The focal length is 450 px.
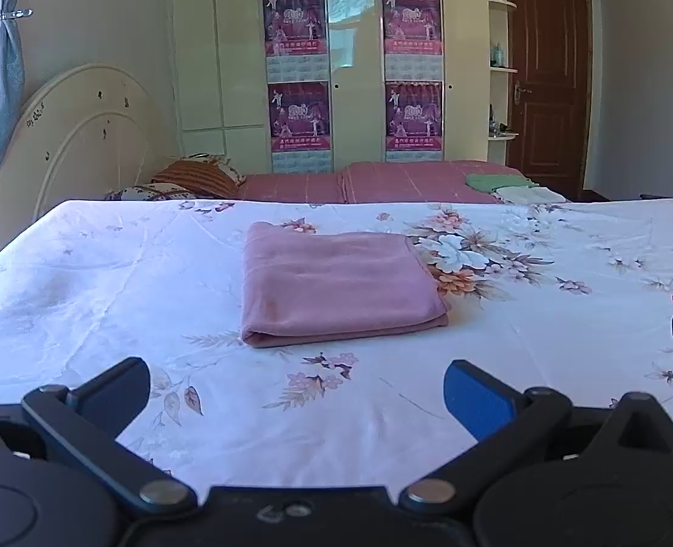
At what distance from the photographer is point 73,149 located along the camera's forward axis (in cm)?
124.1

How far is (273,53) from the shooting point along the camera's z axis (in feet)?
7.924

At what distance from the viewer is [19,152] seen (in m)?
0.945

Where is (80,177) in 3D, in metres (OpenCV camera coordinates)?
(-0.837, -0.312, 1.293)

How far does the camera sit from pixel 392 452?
348mm

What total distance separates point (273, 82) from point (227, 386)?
7.983 ft

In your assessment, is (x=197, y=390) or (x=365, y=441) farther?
(x=197, y=390)

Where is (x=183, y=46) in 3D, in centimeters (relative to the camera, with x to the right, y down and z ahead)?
(-88.6, -133.8, 231.6)

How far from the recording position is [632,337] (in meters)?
0.464

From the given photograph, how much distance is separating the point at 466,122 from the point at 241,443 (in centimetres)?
275.7

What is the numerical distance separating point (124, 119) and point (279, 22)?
1219 millimetres

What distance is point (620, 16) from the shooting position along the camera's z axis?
248.8 cm

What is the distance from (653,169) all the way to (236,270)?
313.1 centimetres

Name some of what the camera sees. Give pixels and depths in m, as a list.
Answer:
- cream headboard [81, 140]: 1.290 m
- brown door [547, 74]: 2.951 m
- floral bed sheet [98, 294]: 0.551 m
- folded pink garment [335, 288]: 0.542 m
- red cover [372, 183]: 1.937 m

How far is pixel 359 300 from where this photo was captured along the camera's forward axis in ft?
1.719

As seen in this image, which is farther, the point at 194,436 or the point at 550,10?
the point at 550,10

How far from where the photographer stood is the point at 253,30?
233.5cm

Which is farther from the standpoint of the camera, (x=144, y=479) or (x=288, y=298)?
(x=288, y=298)
